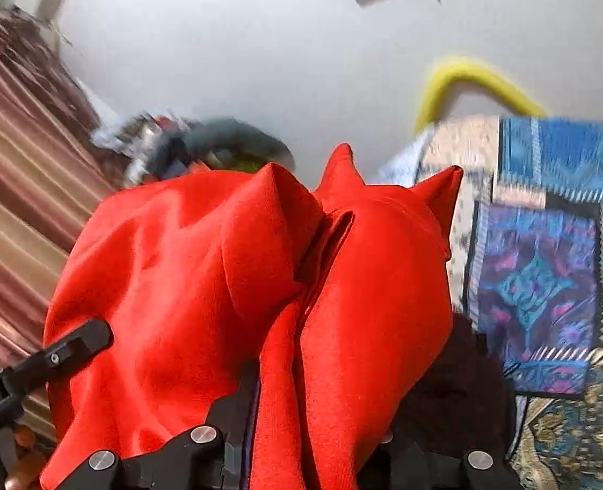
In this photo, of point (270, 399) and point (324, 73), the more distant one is point (324, 73).
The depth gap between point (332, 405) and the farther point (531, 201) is 31 cm.
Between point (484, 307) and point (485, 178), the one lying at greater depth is point (485, 178).
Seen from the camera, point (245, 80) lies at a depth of 131 cm.
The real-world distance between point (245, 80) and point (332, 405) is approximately 148 cm.
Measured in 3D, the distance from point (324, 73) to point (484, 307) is 113 cm.
